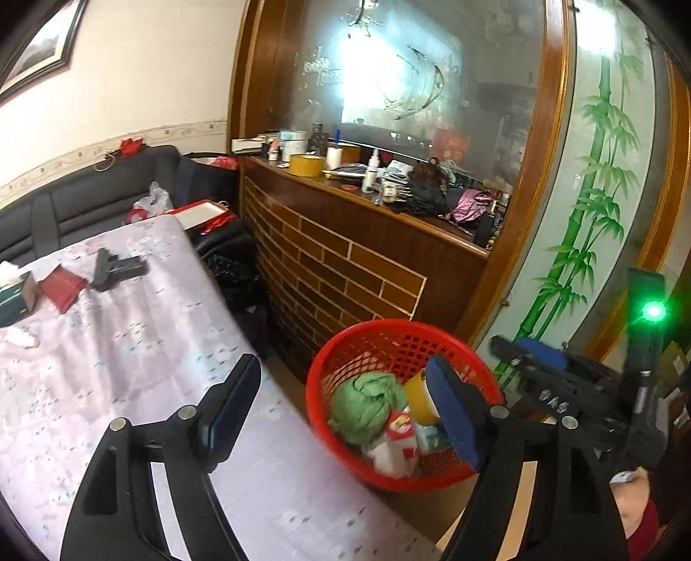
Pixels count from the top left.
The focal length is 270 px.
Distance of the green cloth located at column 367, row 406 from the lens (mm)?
275 millimeters
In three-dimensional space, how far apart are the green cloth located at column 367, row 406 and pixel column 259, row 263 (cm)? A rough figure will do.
94 centimeters
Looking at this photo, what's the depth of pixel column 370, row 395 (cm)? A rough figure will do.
29 centimeters
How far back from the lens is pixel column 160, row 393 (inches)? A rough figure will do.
9 inches
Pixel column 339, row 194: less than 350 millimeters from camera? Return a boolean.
false
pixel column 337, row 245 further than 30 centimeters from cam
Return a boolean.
true
